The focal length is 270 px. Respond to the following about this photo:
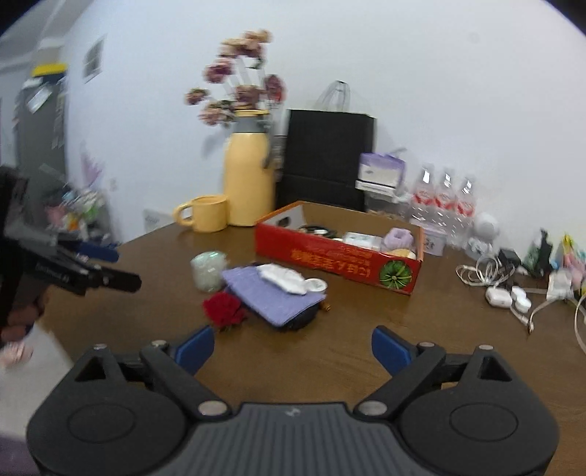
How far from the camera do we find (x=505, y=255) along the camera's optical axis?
582mm

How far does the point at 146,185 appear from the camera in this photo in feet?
4.251

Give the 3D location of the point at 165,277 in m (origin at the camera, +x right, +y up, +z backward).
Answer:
(-0.238, -0.025, -0.466)

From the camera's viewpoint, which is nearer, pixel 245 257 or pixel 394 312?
pixel 394 312

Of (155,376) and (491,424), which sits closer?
(491,424)

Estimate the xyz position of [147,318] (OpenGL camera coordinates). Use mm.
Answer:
(-218, -81, -359)

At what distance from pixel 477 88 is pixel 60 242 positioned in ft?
3.050

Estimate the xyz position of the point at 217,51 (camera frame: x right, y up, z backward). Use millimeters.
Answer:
(-308, 847, -816)

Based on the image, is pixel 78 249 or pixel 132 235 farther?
pixel 132 235

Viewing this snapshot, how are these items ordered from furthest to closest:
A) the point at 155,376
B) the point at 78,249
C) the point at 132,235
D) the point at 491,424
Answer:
the point at 132,235 > the point at 78,249 > the point at 155,376 > the point at 491,424

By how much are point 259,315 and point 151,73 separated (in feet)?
4.586

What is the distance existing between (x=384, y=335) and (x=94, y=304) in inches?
18.09

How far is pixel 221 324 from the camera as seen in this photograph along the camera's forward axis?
0.346 metres

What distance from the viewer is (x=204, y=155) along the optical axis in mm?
1034

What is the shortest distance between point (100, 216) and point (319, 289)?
6.372 feet

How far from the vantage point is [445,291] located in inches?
18.79

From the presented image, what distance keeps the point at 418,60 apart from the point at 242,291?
0.764 meters

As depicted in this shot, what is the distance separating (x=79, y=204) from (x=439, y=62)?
2.083m

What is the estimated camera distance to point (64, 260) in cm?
15.6

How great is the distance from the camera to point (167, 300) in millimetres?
404

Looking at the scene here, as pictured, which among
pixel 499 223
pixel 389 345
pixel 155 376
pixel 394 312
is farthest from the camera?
pixel 499 223

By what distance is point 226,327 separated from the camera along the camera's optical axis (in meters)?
0.355

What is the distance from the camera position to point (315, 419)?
0.050 metres
